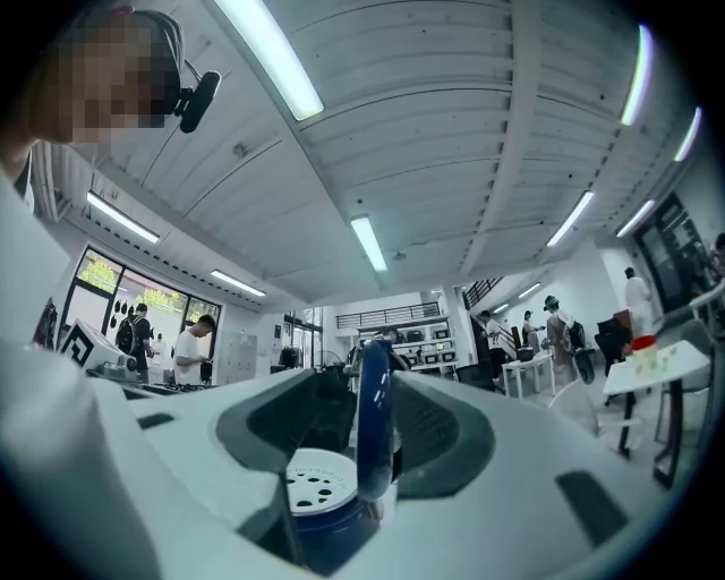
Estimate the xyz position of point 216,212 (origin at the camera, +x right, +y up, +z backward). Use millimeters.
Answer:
(-1685, 935, -1670)

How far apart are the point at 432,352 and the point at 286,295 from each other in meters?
3.452

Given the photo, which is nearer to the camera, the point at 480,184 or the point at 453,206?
the point at 480,184

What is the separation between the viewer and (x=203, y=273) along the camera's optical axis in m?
2.862

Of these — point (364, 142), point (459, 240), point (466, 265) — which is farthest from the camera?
point (466, 265)

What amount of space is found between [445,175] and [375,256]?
1.266 m

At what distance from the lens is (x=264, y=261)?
2.721 m

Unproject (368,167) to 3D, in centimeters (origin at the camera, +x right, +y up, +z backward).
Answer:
(14.0, 116.6, -144.2)

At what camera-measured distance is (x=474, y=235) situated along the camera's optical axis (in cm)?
233.1

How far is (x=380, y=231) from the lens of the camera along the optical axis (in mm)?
2305

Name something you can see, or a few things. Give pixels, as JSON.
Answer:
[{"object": "lid", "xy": [373, 426]}]

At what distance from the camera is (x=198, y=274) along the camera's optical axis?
9.474ft

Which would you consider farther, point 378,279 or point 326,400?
point 378,279

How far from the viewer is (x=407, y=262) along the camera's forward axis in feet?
10.000

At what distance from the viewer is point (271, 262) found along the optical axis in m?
2.766

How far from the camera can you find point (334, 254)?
2671mm

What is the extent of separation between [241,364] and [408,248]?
14.952 feet

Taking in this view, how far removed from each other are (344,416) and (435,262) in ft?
9.767
